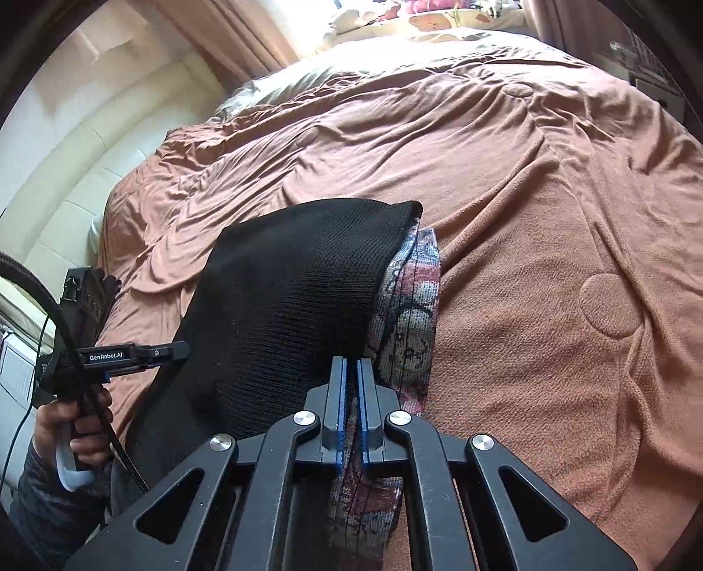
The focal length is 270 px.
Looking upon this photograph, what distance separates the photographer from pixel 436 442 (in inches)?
2.64

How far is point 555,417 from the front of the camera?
0.12 meters

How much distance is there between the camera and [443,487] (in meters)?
0.05

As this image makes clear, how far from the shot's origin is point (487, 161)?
0.28 meters

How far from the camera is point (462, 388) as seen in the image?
16.6cm

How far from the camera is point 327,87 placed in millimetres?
684

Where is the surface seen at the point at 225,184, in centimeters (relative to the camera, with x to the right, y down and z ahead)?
(-32.3, -29.0, 61.4)

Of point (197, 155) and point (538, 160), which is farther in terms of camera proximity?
point (197, 155)

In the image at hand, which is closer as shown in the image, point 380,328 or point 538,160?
point 380,328

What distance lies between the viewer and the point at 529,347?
15.7cm

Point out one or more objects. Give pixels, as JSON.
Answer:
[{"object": "cream padded headboard", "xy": [66, 175]}, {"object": "pants", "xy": [298, 286]}]

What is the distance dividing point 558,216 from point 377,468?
26.7 centimetres

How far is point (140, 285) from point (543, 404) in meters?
0.75

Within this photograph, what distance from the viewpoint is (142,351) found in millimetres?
221

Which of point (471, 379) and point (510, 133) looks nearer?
point (471, 379)

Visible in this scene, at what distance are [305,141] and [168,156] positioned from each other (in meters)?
0.67

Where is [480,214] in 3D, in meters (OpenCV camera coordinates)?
(0.120, -0.075, 0.222)

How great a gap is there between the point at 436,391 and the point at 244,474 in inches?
5.61
